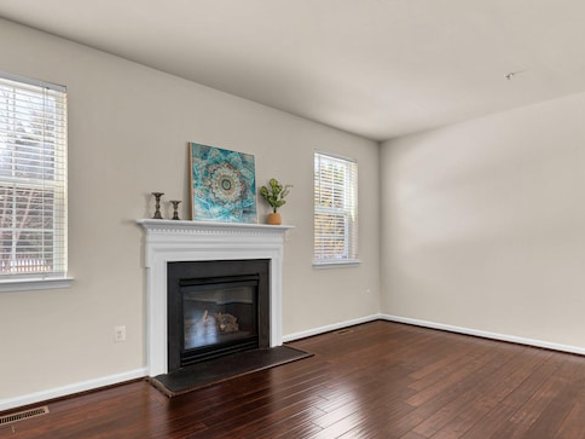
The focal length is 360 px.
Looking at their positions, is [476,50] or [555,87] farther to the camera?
[555,87]

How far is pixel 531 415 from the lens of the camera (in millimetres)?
2325

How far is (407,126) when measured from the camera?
4.72m

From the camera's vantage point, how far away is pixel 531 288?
3.95 metres

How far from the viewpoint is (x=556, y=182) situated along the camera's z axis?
3.83 meters

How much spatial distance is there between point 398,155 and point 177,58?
3346mm

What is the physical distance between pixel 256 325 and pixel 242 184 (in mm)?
1483

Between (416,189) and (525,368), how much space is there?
8.23 feet

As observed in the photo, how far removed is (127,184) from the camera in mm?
2918

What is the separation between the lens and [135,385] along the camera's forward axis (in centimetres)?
276

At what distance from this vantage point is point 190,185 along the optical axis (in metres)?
3.28

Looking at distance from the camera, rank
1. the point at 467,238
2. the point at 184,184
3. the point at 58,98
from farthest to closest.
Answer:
the point at 467,238
the point at 184,184
the point at 58,98

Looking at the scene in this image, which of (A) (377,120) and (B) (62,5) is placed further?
(A) (377,120)

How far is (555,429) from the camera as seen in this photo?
2150 millimetres

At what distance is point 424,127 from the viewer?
477cm

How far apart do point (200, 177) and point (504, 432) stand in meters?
2.95

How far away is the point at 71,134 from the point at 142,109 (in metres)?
0.61

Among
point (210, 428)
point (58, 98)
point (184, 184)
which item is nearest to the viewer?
point (210, 428)

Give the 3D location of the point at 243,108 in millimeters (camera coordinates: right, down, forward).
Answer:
(-515, -1155, 3764)

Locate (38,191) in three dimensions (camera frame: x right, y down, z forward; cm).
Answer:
(-182, -20, 251)

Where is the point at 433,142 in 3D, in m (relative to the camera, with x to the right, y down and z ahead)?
(1.85, -1.01, 4.82)

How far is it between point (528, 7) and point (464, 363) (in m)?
2.85
